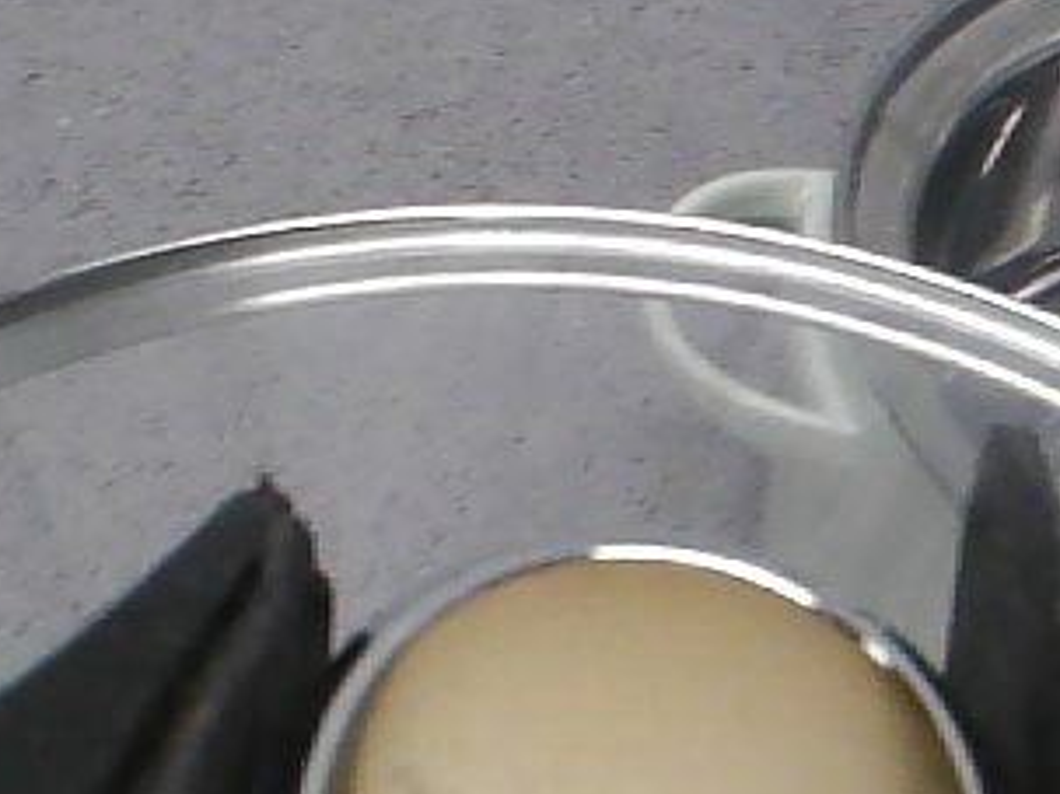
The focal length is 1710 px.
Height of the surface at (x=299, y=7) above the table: 0 centimetres
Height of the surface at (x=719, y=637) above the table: 27 centimetres
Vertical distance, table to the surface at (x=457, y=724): 27 centimetres
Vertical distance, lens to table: 36 centimetres
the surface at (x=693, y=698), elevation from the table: 27 centimetres
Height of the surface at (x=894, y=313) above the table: 22 centimetres
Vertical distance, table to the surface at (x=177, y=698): 28 centimetres
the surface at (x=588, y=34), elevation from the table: 0 centimetres
